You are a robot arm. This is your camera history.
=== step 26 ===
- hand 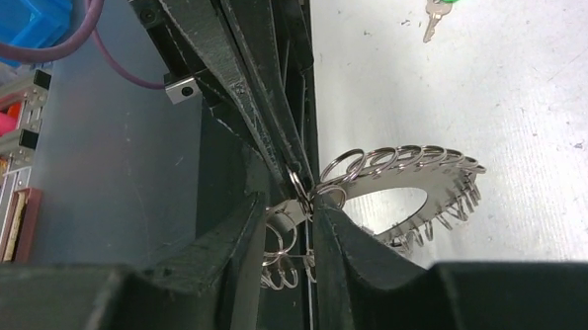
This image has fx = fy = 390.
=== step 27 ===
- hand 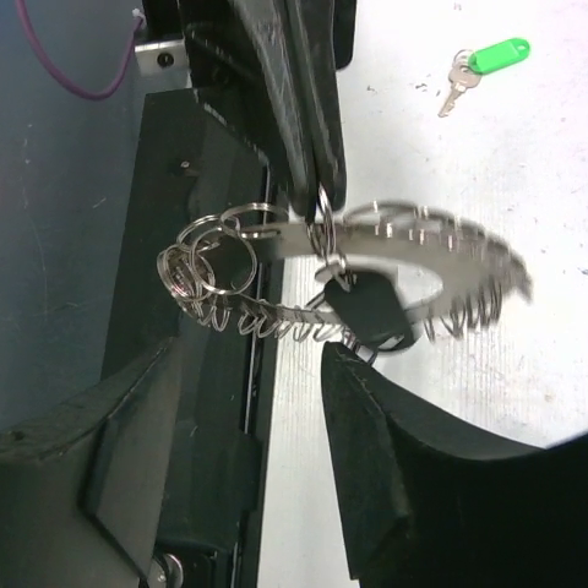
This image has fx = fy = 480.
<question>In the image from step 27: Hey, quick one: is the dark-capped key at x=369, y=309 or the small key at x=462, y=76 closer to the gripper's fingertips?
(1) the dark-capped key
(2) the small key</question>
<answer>1</answer>
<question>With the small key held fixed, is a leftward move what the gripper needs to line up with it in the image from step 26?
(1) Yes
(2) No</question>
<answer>2</answer>
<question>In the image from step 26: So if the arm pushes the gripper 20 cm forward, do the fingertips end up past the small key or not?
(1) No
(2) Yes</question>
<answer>1</answer>
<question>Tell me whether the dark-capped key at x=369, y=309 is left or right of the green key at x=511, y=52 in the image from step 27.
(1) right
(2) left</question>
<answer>2</answer>
